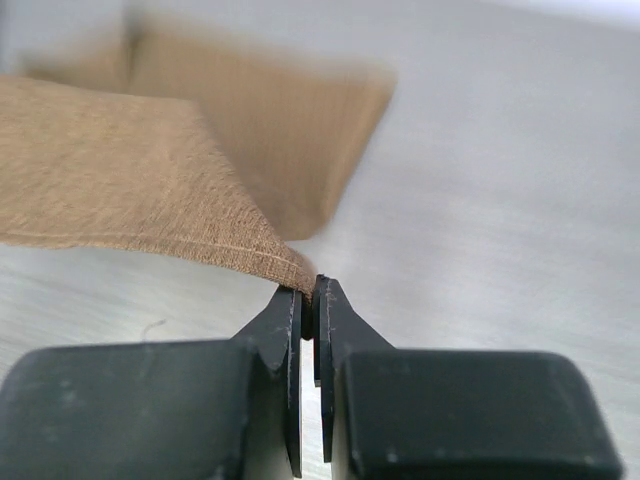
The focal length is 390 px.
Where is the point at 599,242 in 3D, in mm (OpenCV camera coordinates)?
(294, 3, 410)

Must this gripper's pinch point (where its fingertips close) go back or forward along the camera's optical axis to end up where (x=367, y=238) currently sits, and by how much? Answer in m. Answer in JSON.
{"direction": "forward", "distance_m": 0.269}

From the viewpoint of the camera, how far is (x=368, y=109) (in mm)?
452

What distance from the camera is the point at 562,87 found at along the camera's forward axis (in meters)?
0.453

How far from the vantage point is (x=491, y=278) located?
40.5 centimetres

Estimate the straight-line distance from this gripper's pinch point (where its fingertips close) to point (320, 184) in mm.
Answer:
293

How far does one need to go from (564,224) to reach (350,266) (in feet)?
0.768

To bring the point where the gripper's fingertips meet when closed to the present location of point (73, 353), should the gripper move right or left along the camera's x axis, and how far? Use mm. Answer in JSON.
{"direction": "left", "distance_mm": 19}

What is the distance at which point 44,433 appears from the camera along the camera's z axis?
3.0 cm

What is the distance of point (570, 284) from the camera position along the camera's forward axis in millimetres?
401

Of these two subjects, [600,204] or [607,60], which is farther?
[607,60]

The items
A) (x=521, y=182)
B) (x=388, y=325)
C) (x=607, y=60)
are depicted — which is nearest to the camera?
(x=388, y=325)

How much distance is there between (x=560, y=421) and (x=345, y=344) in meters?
0.055

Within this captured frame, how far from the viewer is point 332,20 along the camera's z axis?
482 mm

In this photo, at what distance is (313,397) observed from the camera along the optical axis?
1.254 feet

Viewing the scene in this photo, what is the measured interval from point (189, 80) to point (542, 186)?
425 millimetres

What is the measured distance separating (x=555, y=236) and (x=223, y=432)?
0.455 metres

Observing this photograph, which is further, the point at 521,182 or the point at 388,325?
the point at 521,182

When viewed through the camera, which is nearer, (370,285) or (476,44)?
(370,285)

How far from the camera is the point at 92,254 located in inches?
16.77

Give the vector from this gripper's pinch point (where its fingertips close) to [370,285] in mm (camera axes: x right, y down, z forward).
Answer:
(54, 30, 258)

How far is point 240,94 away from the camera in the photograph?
0.461 meters

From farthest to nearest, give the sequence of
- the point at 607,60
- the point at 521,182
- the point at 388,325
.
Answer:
the point at 607,60
the point at 521,182
the point at 388,325

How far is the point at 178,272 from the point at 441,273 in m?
0.278

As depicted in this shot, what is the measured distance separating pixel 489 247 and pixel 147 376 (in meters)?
0.426

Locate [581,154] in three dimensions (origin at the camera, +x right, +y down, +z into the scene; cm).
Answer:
(29.1, -9.5, 43.3)

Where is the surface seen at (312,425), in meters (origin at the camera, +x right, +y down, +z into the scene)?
(-0.009, 0.181, 0.378)
